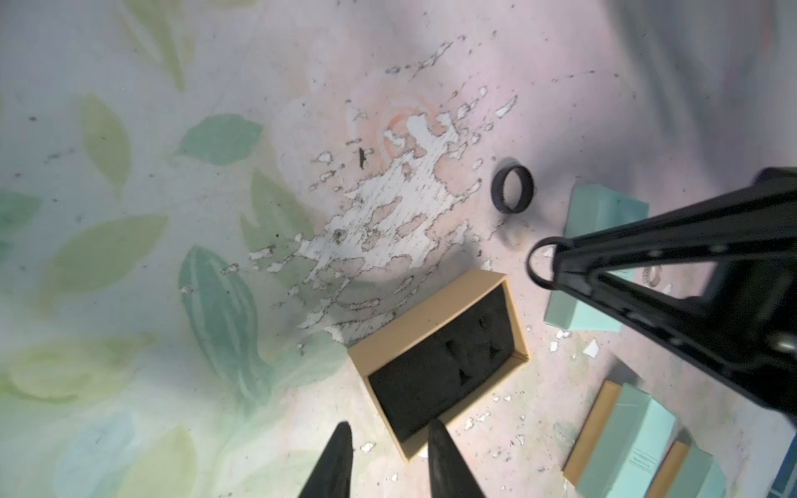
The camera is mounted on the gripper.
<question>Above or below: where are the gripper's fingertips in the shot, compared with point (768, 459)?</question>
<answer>The gripper's fingertips appear above point (768, 459) in the shot.</answer>
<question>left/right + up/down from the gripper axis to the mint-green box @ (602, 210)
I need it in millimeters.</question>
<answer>Shift 118 millimeters right and 45 millimeters up.</answer>
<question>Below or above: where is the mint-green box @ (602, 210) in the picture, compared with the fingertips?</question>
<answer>In the picture, the mint-green box @ (602, 210) is above the fingertips.</answer>
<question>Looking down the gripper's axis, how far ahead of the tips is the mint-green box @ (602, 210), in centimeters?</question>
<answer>Close to 8.9 centimeters.</answer>
